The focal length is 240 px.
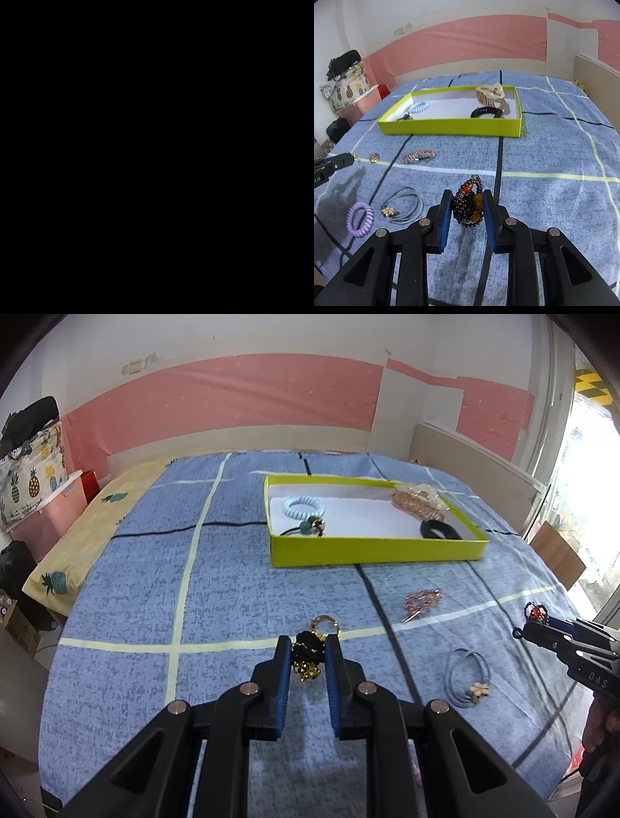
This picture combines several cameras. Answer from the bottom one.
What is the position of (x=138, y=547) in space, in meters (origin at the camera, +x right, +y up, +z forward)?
(-0.192, 0.038, 0.221)

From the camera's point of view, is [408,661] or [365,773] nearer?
[365,773]

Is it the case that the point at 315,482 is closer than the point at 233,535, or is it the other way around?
the point at 233,535

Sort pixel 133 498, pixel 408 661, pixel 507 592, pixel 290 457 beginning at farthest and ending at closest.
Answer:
1. pixel 133 498
2. pixel 290 457
3. pixel 507 592
4. pixel 408 661

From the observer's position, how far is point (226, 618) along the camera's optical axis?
17.2 centimetres

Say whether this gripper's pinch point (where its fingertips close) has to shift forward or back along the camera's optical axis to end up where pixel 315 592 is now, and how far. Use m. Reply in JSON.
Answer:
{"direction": "forward", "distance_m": 0.069}

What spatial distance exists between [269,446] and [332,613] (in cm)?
136.3

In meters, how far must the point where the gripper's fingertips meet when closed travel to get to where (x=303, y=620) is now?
0.05

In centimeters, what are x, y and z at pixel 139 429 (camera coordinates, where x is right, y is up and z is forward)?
(-102.0, 91.8, 96.0)

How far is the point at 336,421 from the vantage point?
3.868ft

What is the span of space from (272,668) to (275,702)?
1.8cm

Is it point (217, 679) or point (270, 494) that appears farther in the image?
point (270, 494)

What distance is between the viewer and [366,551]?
0.714 feet

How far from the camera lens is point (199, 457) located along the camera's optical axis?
44.6cm

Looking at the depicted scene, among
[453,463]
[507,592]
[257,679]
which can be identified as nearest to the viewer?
[257,679]

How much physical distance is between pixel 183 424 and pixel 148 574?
1352mm

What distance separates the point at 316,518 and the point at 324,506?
0.06m

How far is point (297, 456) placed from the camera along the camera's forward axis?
1.511 ft

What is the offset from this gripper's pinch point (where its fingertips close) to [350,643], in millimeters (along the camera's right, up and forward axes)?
(32, -11, 36)

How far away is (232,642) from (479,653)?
205 millimetres

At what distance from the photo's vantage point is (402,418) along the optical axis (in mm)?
1166

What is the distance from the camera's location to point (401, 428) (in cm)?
121.4

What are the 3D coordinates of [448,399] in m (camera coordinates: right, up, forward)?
(0.823, 1.049, 0.892)

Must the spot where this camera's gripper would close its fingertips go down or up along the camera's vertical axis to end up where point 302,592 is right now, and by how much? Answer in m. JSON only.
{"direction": "up", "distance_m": 0.025}

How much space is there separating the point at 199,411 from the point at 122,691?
1.45 m

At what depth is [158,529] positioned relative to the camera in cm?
24.8

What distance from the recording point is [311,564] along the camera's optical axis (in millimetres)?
218
